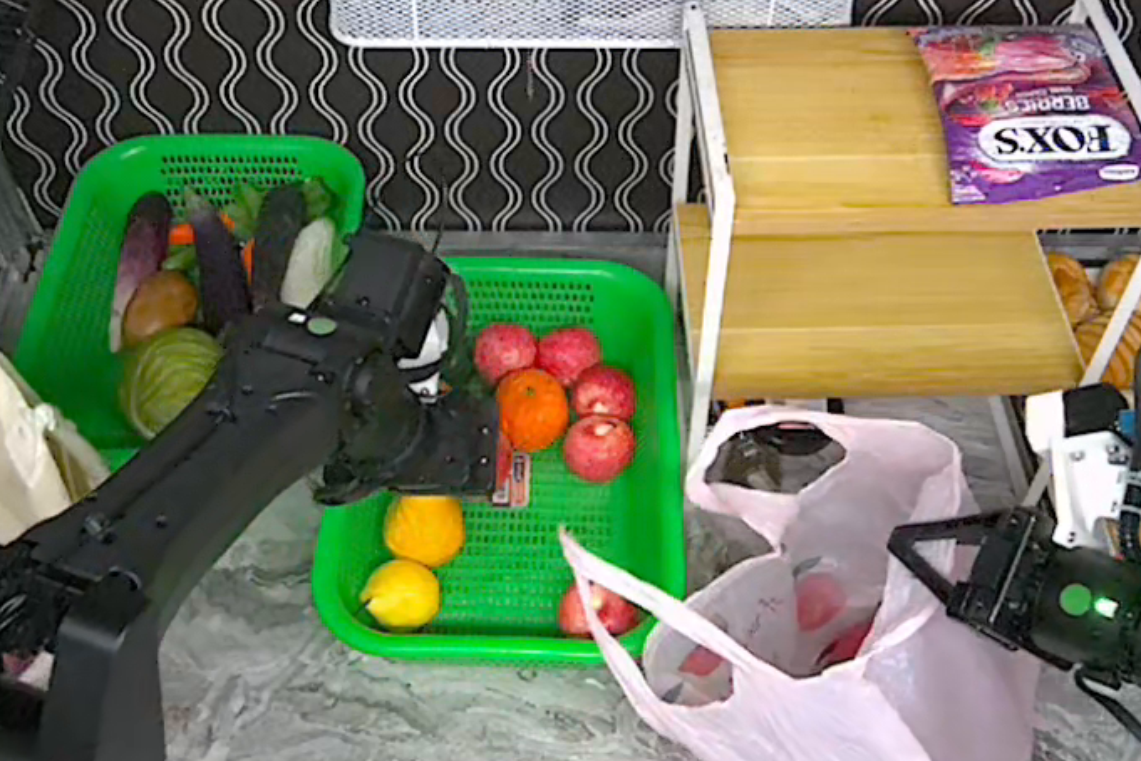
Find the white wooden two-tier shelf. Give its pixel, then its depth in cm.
(862, 218), 79.0 cm
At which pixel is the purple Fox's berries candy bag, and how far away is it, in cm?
(1027, 113), 79.8 cm
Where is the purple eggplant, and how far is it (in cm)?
(146, 243), 117.3 cm
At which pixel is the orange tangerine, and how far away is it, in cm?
(535, 403), 103.0 cm
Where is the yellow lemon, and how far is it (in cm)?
(401, 592), 92.9 cm
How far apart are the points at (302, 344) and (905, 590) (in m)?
0.363
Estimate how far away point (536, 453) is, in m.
1.046
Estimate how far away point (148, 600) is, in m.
0.508
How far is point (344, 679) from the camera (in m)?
0.942
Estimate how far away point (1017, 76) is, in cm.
82.1
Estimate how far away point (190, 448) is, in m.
0.574
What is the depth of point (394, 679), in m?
0.942
